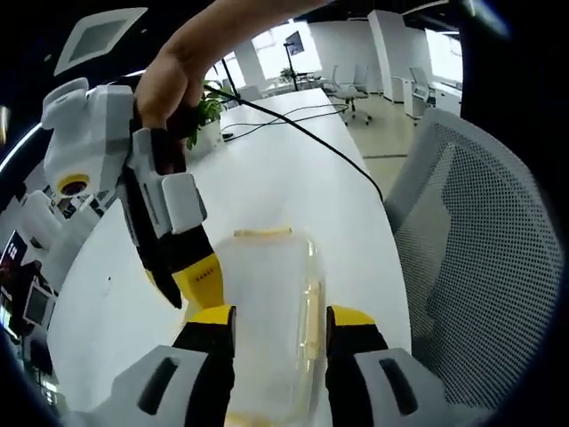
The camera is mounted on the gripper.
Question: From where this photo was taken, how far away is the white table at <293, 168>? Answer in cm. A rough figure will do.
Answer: About 41 centimeters.

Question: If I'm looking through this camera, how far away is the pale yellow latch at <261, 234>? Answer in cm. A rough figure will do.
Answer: About 29 centimeters.

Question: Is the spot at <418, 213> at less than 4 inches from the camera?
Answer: No.

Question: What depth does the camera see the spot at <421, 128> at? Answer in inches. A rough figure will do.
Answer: About 7 inches.

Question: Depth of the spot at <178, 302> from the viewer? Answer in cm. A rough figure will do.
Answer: About 15 centimeters.

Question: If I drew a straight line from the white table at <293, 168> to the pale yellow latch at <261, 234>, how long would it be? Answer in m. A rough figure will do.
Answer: About 0.19 meters.

